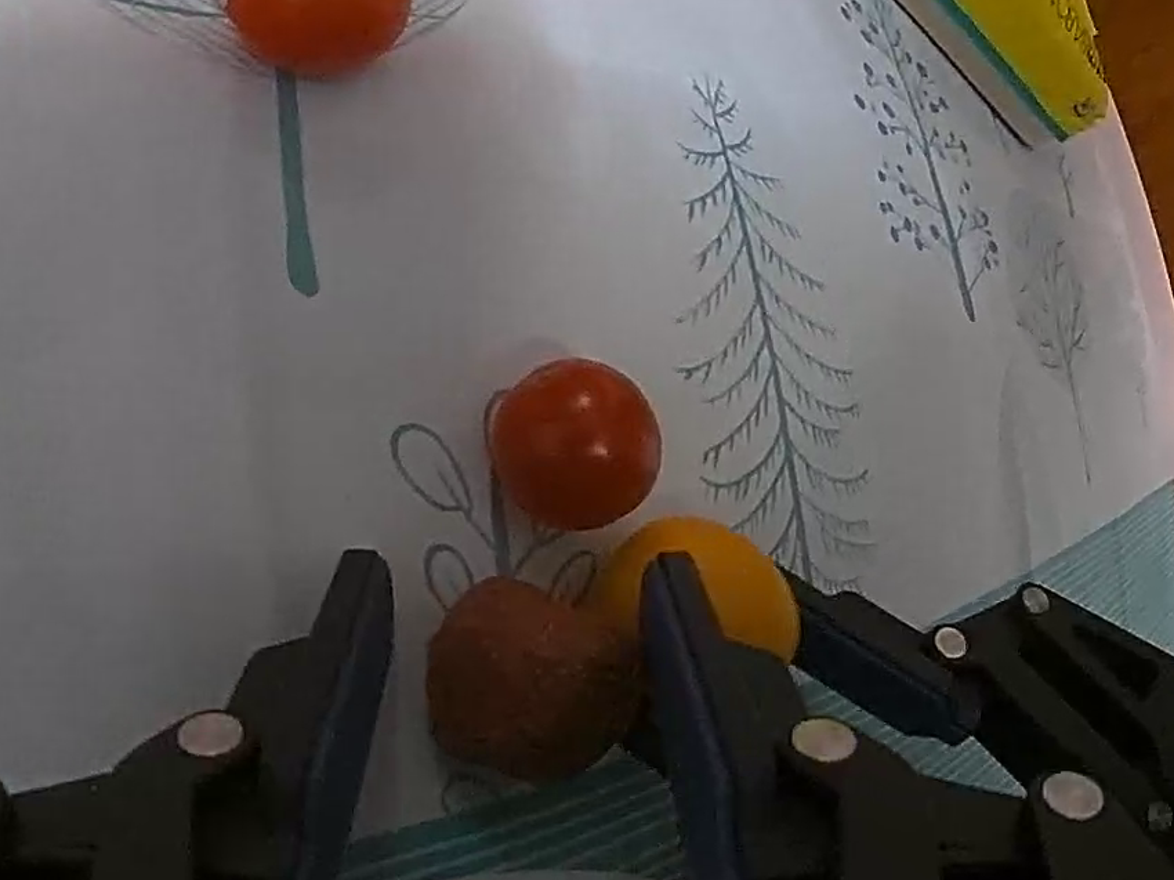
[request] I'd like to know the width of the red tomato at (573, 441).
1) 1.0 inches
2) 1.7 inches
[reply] 1
